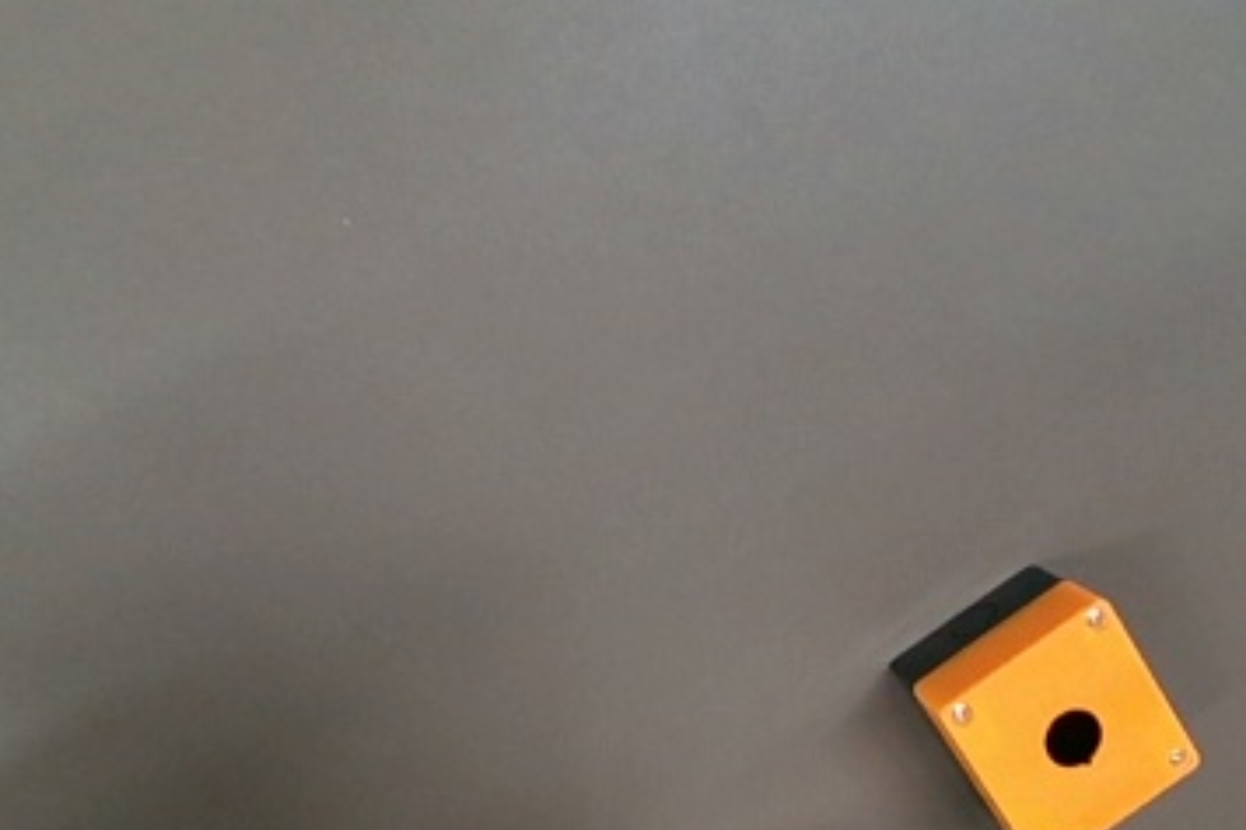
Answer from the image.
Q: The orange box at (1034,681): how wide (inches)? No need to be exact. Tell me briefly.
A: About 3 inches across.
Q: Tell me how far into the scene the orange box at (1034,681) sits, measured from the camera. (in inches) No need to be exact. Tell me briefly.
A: It's 19 inches away.
